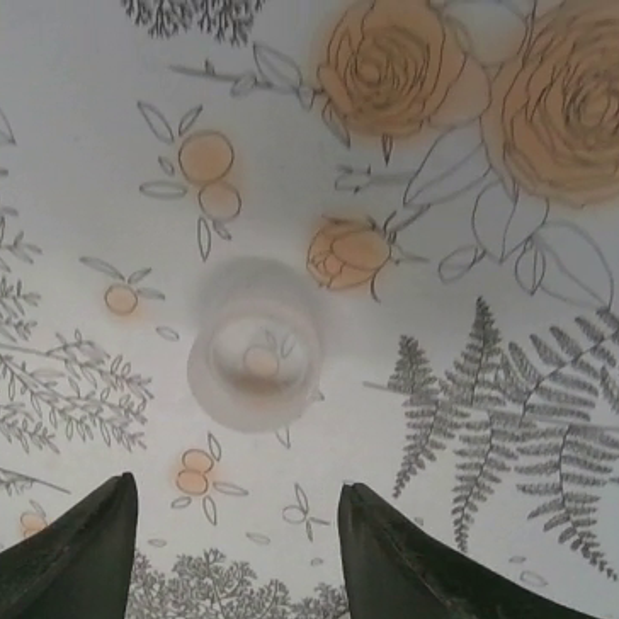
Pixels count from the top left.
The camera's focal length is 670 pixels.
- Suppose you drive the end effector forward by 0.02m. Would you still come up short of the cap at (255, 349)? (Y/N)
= Y
